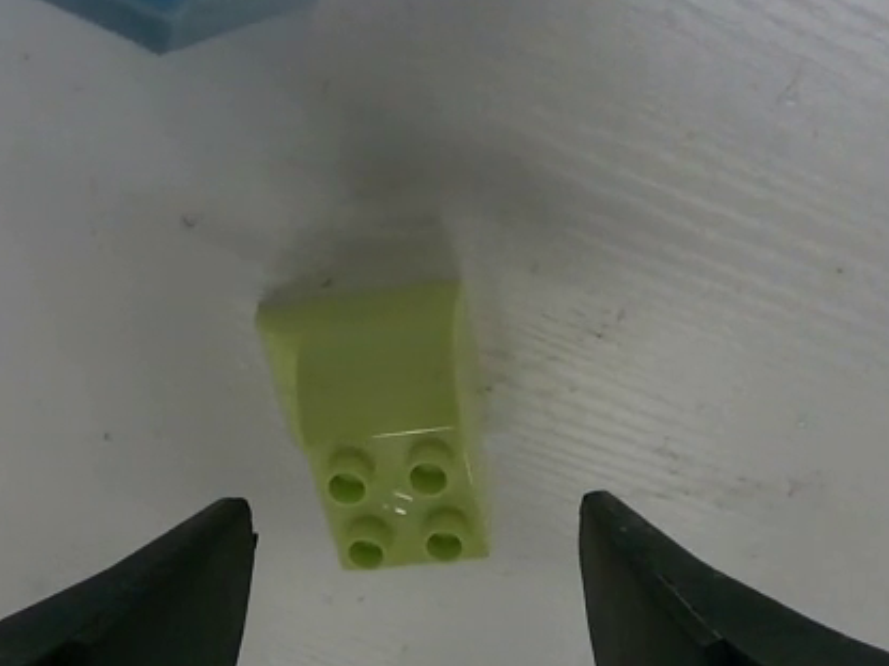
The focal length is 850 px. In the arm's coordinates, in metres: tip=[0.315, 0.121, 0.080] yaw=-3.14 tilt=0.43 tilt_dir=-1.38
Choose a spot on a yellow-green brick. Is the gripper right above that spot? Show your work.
Yellow-green brick: pixel (377, 423)
Where the gripper would land: (422, 479)
Gap right in the image ≈ -0.009 m
Gap up in the image ≈ 0.010 m
Image right, in the arm's axes = (cos(yaw), sin(yaw)) = (cos(-3.14), sin(-3.14)) = (-1.000, -0.002)
Image up, in the arm's axes = (-sin(yaw), cos(yaw)) = (0.002, -1.000)
Move = gap right × image right + gap up × image up = -0.009 × (-1.000, -0.002) + 0.010 × (0.002, -1.000) = (0.009, -0.010) m
New position = tip + move = (0.315, 0.121) + (0.009, -0.010) = (0.324, 0.111) m
Distance to move = √(0.009² + (-0.010)²) = 0.013 m
Lined up (within 0.02 m)? 0.013 < 0.02, so yes
